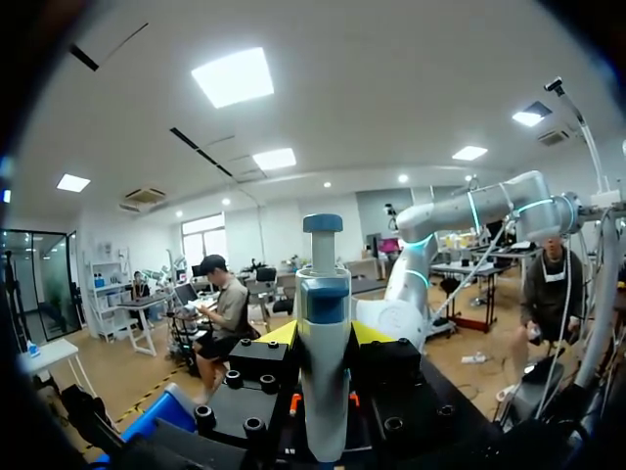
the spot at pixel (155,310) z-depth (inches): 129
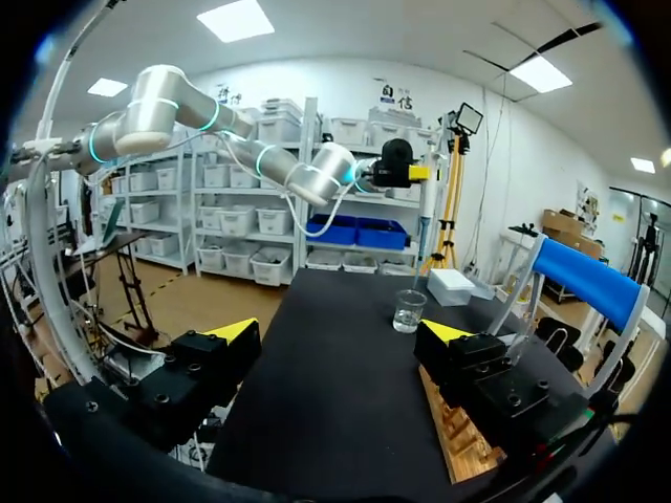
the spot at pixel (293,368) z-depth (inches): 13
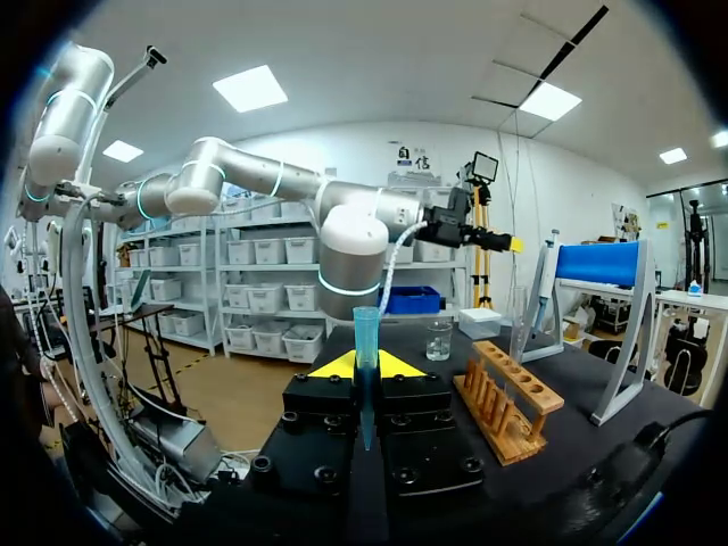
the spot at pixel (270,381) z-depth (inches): 67
